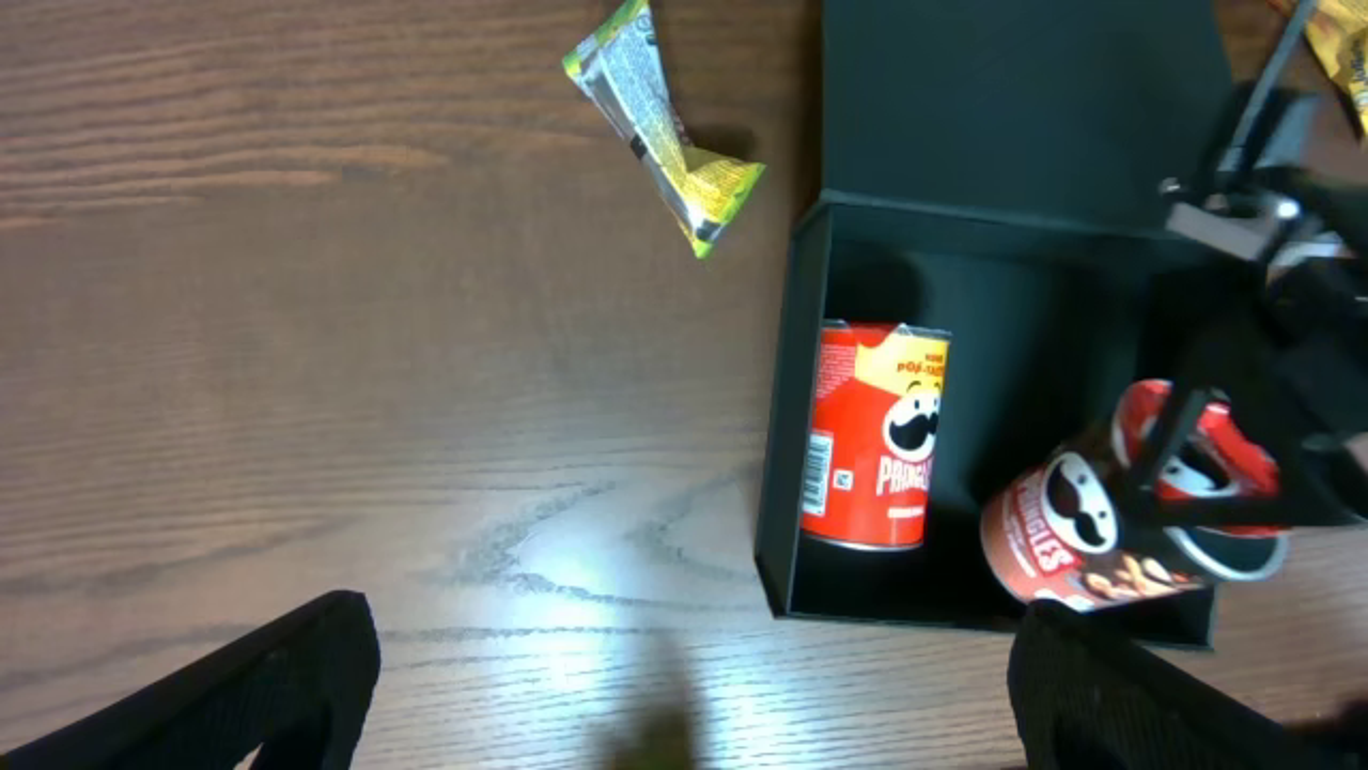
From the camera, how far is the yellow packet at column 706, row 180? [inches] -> The yellow packet at column 706, row 180 sits about 13.1 inches away.
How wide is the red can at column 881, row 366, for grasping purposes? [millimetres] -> Best guess: 57 millimetres.
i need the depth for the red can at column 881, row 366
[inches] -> I'd say 12.1 inches.
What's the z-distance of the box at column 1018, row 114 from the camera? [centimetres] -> Its depth is about 29.6 centimetres.
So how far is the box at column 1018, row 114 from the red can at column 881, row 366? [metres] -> 0.122 metres
